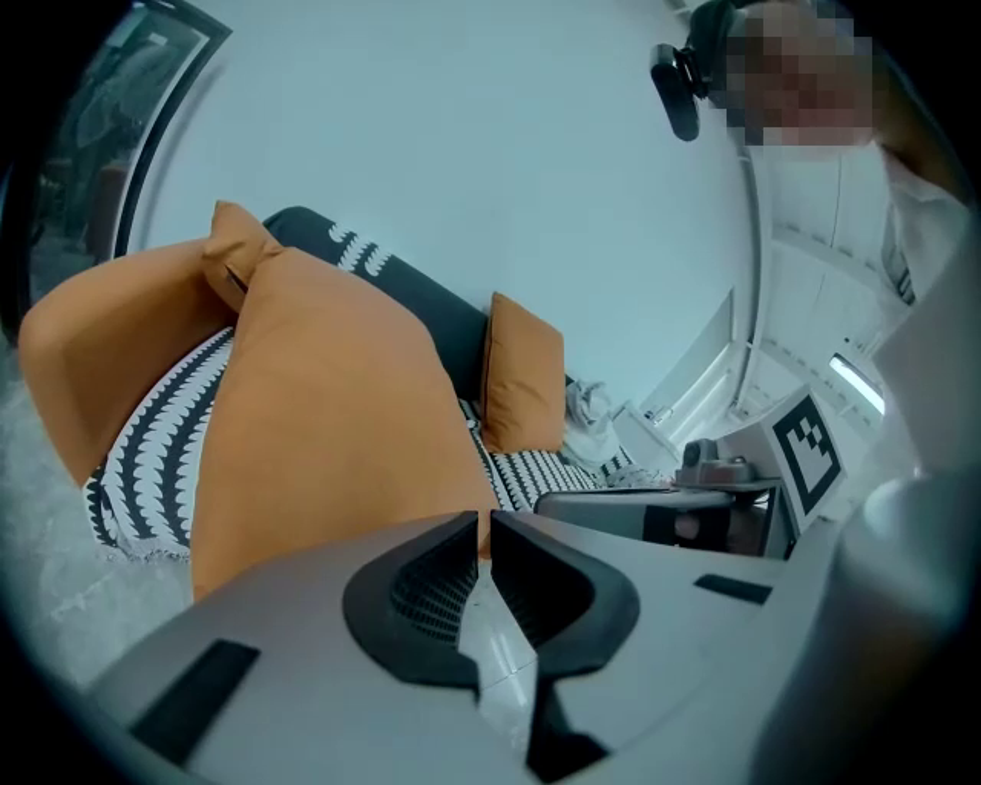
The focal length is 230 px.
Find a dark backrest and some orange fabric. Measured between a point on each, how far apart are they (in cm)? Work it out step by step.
Dark backrest: pixel (457, 328), depth ~ 76.7 cm
Orange fabric: pixel (523, 402), depth ~ 72.2 cm
Difference across the image ~ 32.9 cm
Depth difference = 76.7 - 72.2 = 4.5 cm
Straight-line distance = sqrt(difference across the image**2 + depth difference**2) = sqrt(32.9**2 + 4.5**2) = 33.2 cm
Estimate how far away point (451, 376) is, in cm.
82.5
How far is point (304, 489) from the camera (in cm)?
13.1
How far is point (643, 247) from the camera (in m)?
0.884
